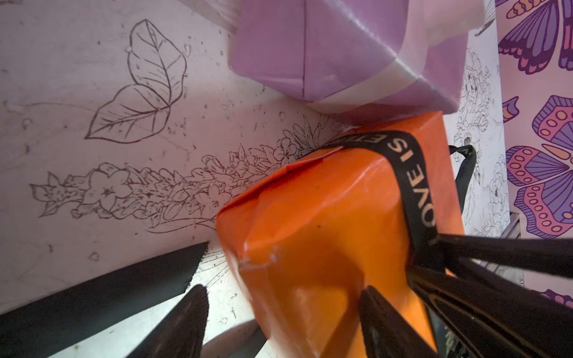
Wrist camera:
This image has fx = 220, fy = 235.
Along the viewing direction, how far away is the spot at 226,324?
14.2 centimetres
Tell me how far into the scene the spot at 138,55 sits, measured from the camera.
11.4 centimetres
Depth estimate for the spot at 217,331, please.
13.9 centimetres
